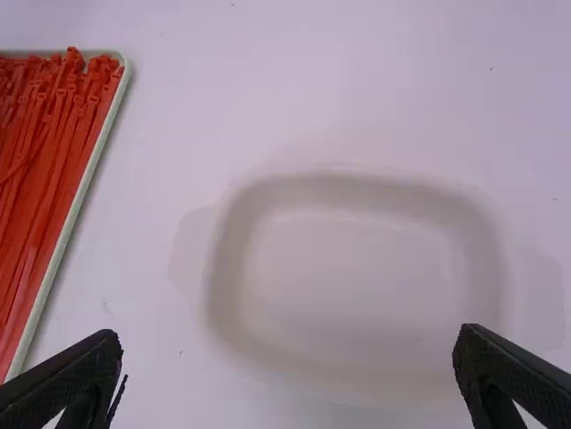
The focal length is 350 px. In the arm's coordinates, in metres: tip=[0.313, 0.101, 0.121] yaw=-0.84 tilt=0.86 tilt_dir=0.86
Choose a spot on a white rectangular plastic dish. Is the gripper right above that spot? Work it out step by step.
White rectangular plastic dish: at (356, 269)
Where the gripper would land: (323, 357)
Gap right in the image ≈ 0.026 m
Gap up in the image ≈ 0.060 m
Image right, in the arm's axes = (cos(yaw), sin(yaw)) = (cos(-0.84), sin(-0.84)) = (0.667, -0.745)
Image up, in the arm's axes = (-sin(yaw), cos(yaw)) = (0.745, 0.667)
Move = gap right × image right + gap up × image up = 0.026 × (0.667, -0.745) + 0.060 × (0.745, 0.667) = (0.062, 0.021) m
New position = tip + move = (0.313, 0.101) + (0.062, 0.021) = (0.375, 0.122) m
Distance to move = √(0.062² + 0.021²) = 0.065 m
Lined up (within 0.02 m)? 0.065 ≥ 0.02, so no
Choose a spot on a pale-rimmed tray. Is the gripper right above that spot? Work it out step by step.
Pale-rimmed tray: at (83, 190)
Where the gripper would land: (323, 357)
Gap right in the image ≈ -0.206 m
Gap up in the image ≈ 0.137 m
Image right, in the arm's axes = (cos(yaw), sin(yaw)) = (cos(-0.84), sin(-0.84)) = (0.667, -0.745)
Image up, in the arm's axes = (-sin(yaw), cos(yaw)) = (0.745, 0.667)
Move = gap right × image right + gap up × image up = -0.206 × (0.667, -0.745) + 0.137 × (0.745, 0.667) = (-0.035, 0.245) m
New position = tip + move = (0.313, 0.101) + (-0.035, 0.245) = (0.278, 0.346) m
Distance to move = √((-0.035)² + 0.245²) = 0.247 m
Lined up (within 0.02 m)? 0.247 ≥ 0.02, so no
